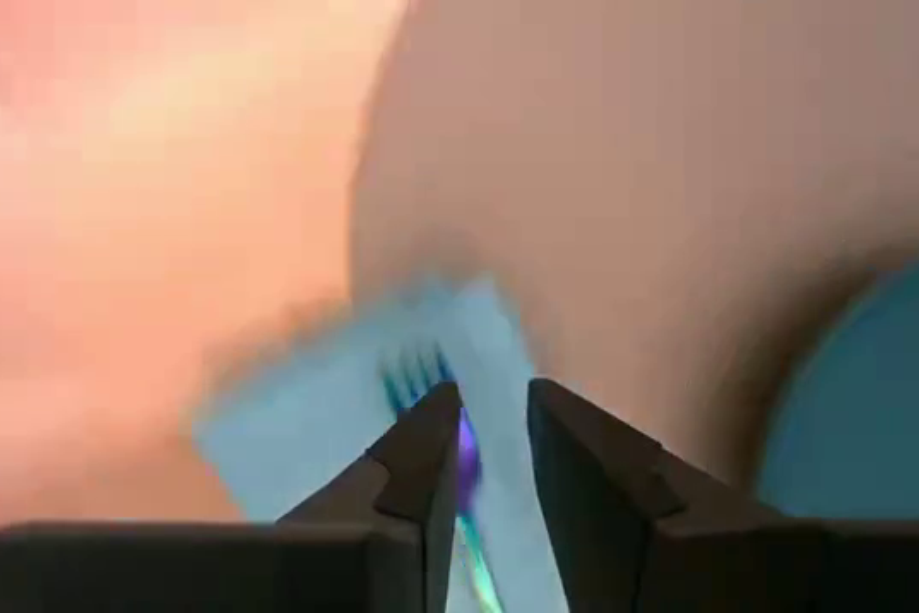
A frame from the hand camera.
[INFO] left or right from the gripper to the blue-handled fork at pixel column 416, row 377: Left
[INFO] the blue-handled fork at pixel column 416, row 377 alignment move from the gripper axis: Left by 2 cm, down by 3 cm
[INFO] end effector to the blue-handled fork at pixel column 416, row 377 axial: 8 cm
